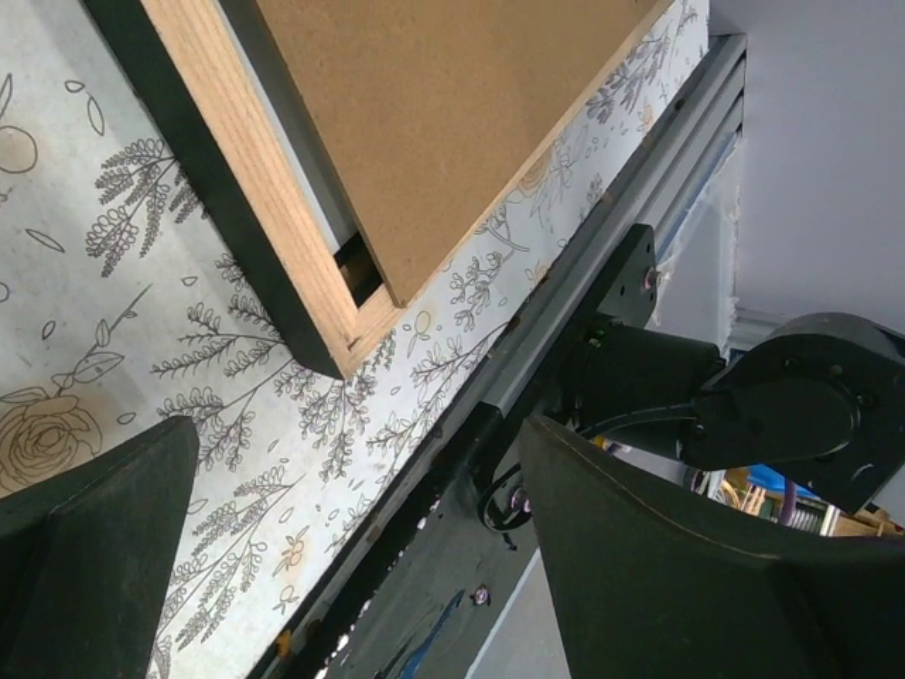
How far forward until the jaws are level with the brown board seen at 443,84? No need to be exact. Approx. 0.09 m
